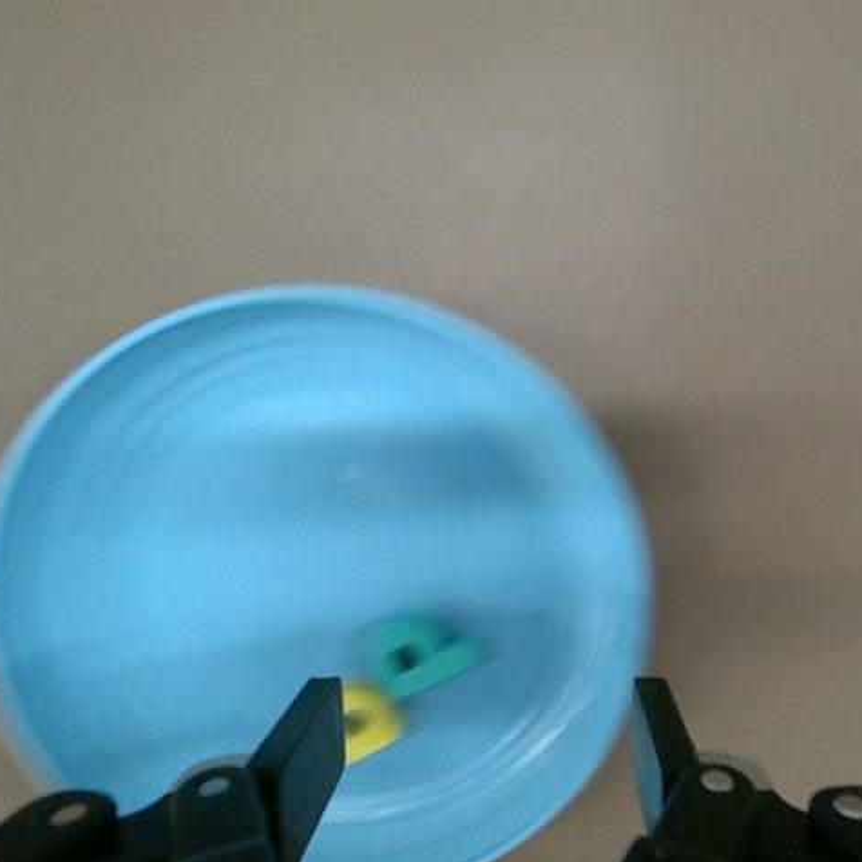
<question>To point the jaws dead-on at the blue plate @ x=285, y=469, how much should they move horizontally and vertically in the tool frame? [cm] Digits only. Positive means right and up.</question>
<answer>[-6.9, 4.8]</answer>
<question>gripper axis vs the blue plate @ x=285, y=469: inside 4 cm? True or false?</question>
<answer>false</answer>
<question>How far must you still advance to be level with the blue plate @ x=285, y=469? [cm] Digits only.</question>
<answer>6.5</answer>
